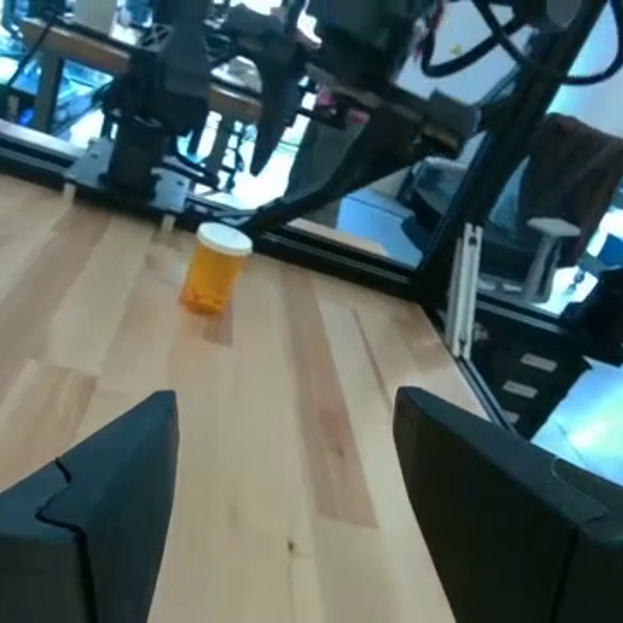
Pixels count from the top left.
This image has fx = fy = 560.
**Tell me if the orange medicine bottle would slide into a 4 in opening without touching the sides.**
yes

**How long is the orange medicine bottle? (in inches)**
approximately 3.0 in

